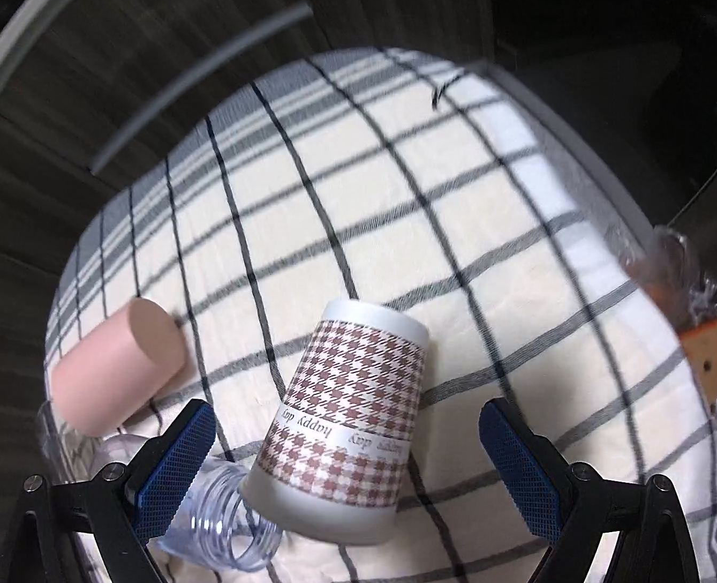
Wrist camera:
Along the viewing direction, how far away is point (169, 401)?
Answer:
About 20.6cm from the camera.
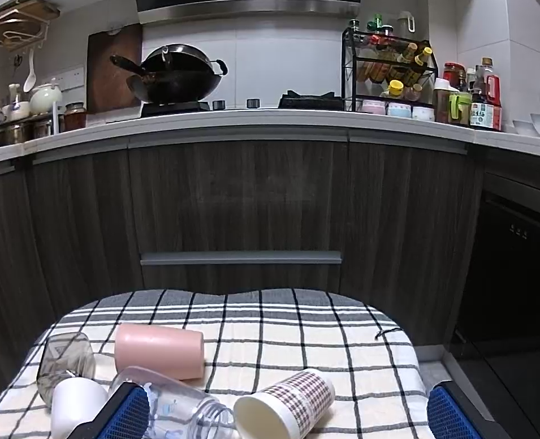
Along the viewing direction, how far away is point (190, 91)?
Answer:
About 108.8cm from the camera.
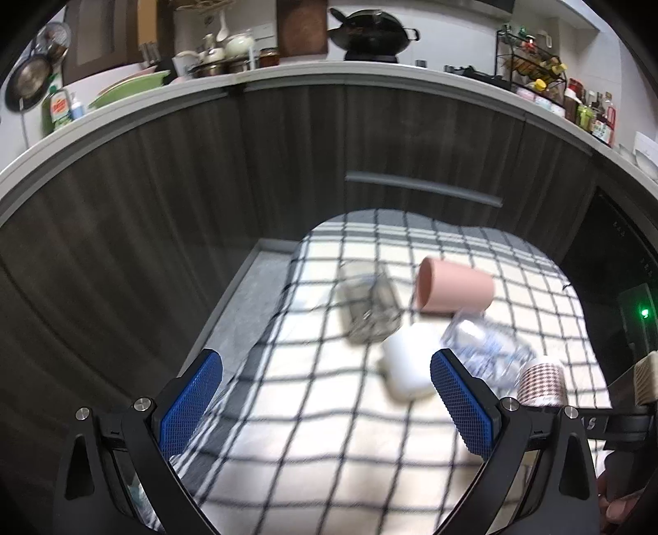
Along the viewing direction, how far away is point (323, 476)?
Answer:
About 19.1cm from the camera.
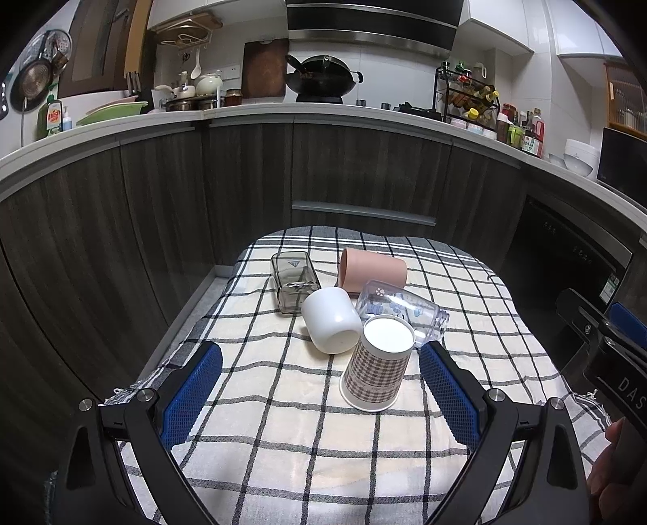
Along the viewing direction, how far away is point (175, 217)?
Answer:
About 76.4cm from the camera.
